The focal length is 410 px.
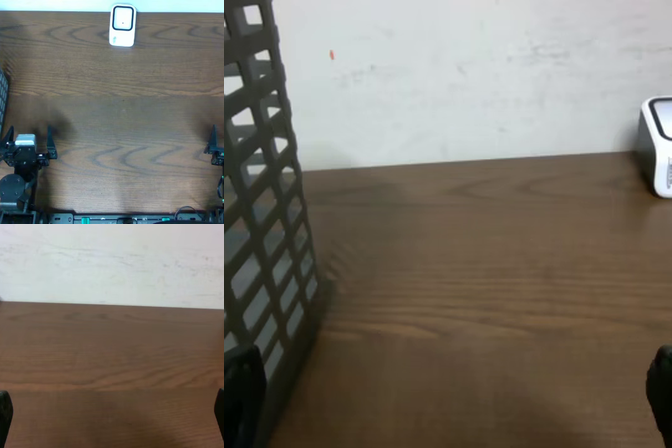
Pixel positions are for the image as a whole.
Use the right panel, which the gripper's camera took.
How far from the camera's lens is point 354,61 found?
1.800 feet

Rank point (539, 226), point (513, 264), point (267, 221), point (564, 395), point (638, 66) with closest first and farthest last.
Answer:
1. point (267, 221)
2. point (564, 395)
3. point (513, 264)
4. point (539, 226)
5. point (638, 66)

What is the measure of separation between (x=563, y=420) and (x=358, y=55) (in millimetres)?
496

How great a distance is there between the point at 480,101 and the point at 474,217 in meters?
0.190

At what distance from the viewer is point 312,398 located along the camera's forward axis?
279 mm

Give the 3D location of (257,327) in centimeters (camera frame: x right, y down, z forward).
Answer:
(-10.8, 5.9, 22.9)

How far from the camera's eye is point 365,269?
40.0 centimetres

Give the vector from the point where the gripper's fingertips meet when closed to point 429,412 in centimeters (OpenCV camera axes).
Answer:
(-1.2, 8.9, 16.8)

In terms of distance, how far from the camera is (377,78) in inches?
21.98

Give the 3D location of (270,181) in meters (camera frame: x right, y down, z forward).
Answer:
(-0.105, -0.025, 0.240)

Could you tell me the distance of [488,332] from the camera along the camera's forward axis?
0.316 metres

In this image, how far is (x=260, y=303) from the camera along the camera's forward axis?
9.57 inches

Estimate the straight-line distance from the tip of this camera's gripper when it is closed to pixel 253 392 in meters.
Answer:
0.048

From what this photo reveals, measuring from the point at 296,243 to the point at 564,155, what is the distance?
432mm

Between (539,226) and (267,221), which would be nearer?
(267,221)

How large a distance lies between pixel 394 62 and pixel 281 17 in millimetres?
156

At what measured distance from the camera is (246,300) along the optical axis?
0.216 m

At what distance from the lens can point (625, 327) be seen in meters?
0.309

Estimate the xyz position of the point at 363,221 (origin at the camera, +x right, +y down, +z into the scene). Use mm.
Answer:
(-100, -4, 483)

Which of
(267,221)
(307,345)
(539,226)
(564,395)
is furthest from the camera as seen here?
(539,226)

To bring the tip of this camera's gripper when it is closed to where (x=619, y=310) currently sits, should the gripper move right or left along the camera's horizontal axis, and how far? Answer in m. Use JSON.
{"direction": "right", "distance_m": 0.138}

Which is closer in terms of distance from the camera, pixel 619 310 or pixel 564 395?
pixel 564 395

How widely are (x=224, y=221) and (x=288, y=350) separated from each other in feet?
0.400

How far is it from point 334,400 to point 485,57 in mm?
448

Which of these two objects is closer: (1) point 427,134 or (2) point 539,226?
(2) point 539,226

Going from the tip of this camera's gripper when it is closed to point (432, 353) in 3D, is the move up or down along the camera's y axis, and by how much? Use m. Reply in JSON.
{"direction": "down", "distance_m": 0.064}

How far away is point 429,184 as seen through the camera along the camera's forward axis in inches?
21.70
